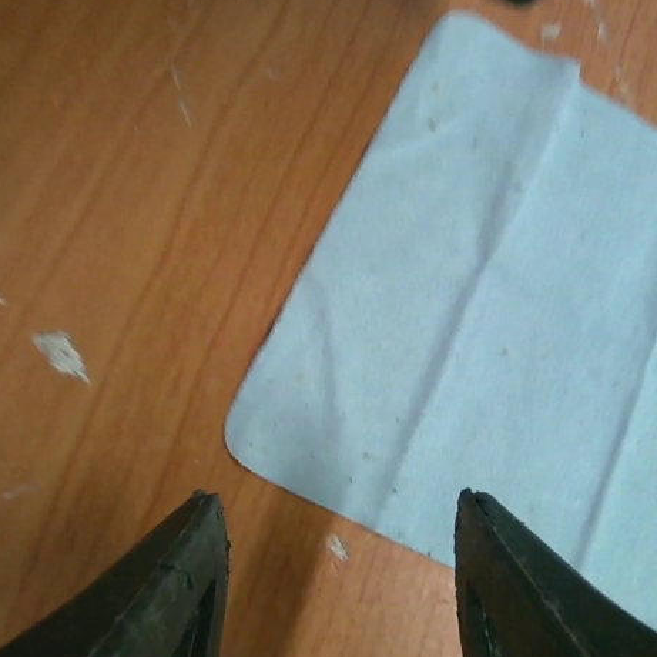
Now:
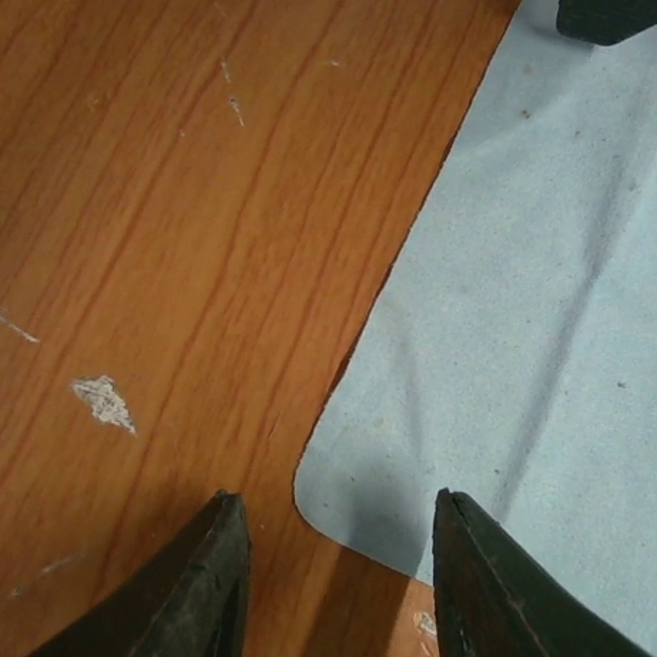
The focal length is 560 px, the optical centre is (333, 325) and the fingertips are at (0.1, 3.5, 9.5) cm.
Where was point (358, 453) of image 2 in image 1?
[280, 403]
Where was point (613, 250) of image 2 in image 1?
[501, 239]
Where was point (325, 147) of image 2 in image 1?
[260, 145]
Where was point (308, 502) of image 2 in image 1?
[237, 442]
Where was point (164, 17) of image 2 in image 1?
[123, 31]
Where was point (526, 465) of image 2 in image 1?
[422, 415]
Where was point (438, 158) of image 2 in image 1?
[356, 158]
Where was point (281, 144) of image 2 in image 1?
[222, 142]
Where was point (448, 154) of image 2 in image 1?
[365, 155]
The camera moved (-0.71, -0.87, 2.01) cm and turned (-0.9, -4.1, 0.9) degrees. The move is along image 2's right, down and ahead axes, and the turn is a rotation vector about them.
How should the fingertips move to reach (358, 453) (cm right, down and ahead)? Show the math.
Match in image 1: (280, 403)
Lens distortion: small
Corrected for the turn = (280, 403) rotated by (0.9, 4.1, -0.9) degrees = (321, 394)
Parallax in y = 394 - 453 = -59 px
Pixels from centre = 394 - 325 = 69 px
Depth = (focal length * move down - pixels from centre * move ahead) / parallax = (560 * (-0.87) - 69 * 2.01) / (-59) = (-487.2 - 138.69) / (-59) = -625.89 / (-59) = 10.6 cm
Right of the camera = (x - centre x) * depth / focal length = (358 - 333) * 10.6 / 560 = 0.5 cm
Down from the camera = (y - centre y) * depth / focal length = (453 - 325) * 10.6 / 560 = 2.4 cm
Offset = (right, down, depth) - fingertips = (0.5, 2.4, 10.6) - (0.1, 3.5, 9.5) = (0.4, -1.1, 1.1) cm
Is that point where the fingertips would close? maybe
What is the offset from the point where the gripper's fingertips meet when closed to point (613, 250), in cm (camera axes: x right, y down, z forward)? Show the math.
Match in image 1: (501, 239)
Lens distortion: small
Corrected for the turn = (501, 239) rotated by (0.9, 4.1, -0.9) degrees = (545, 225)
Parallax in x = 545 - 613 = -68 px
Pixels from centre = 545 - 333 = 212 px
Depth = (focal length * move right - pixels from centre * move ahead) / parallax = (560 * (-0.71) - 212 * 2.01) / (-68) = (-397.6 - 426.12) / (-68) = -823.72 / (-68) = 12.1 cm
Right of the camera = (x - centre x) * depth / focal length = (613 - 333) * 12.1 / 560 = 6.0 cm
Down from the camera = (y - centre y) * depth / focal length = (250 - 325) * 12.1 / 560 = -1.6 cm
Offset = (right, down, depth) - fingertips = (6.0, -1.6, 12.1) - (0.1, 3.5, 9.5) = (5.9, -5.1, 2.6) cm
Is that point where the fingertips would close? no
